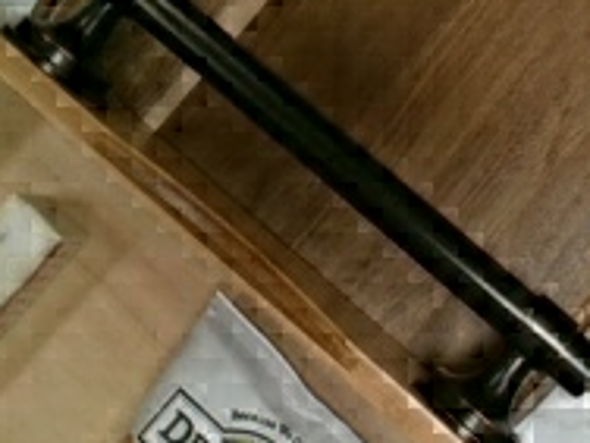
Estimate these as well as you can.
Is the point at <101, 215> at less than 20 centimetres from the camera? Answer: no
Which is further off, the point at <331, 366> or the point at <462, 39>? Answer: the point at <462, 39>
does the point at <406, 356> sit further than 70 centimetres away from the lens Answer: no
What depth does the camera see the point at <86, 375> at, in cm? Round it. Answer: 47 centimetres
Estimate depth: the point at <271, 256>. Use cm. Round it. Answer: 40 centimetres
